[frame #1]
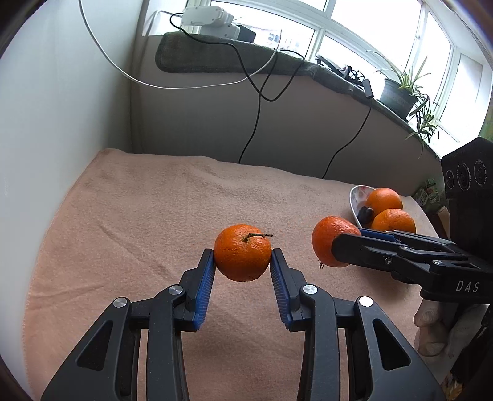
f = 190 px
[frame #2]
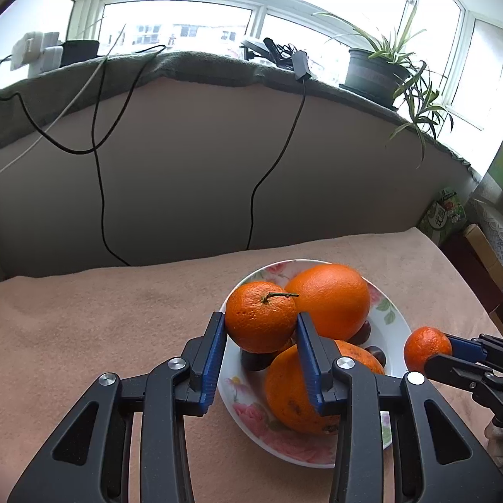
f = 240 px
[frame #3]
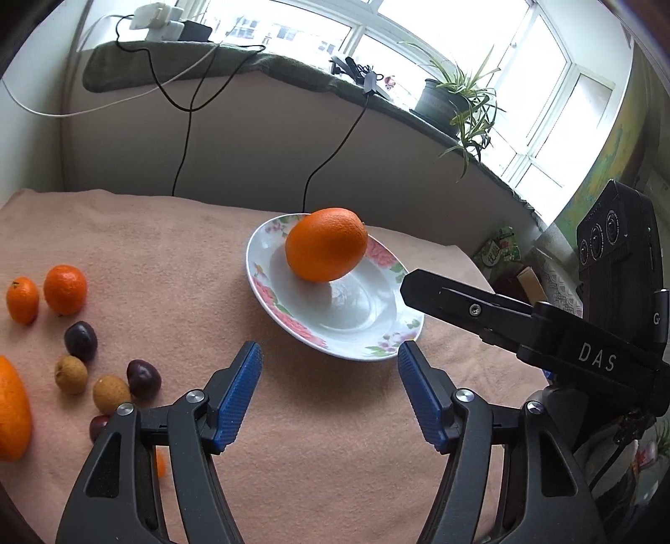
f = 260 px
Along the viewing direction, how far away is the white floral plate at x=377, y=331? 22.4 cm
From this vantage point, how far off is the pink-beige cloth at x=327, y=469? 13.3 cm
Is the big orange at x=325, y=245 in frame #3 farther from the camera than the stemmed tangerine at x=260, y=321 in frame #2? Yes
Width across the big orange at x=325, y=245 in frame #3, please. 7.5 cm
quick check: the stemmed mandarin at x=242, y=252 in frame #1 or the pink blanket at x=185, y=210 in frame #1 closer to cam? The stemmed mandarin
